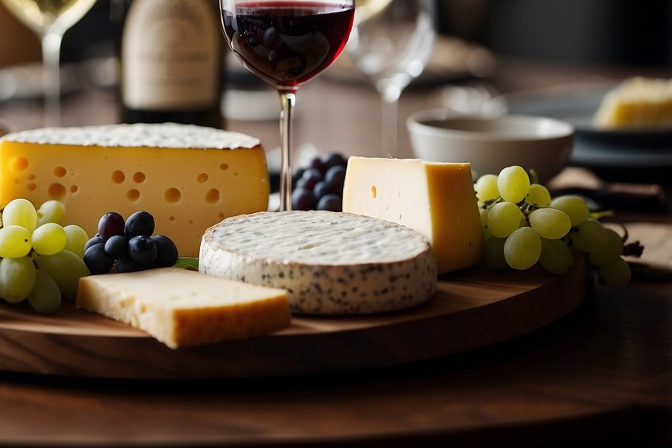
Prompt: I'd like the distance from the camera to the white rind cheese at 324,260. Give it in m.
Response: 0.910 m.

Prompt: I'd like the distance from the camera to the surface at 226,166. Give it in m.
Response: 1.035 m.

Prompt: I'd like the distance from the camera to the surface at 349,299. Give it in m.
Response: 0.908 m.

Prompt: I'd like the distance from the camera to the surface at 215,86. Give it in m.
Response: 1.398 m.

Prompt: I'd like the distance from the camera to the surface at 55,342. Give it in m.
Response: 0.892 m.

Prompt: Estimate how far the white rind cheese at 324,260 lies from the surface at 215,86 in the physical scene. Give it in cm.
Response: 50.0 cm.

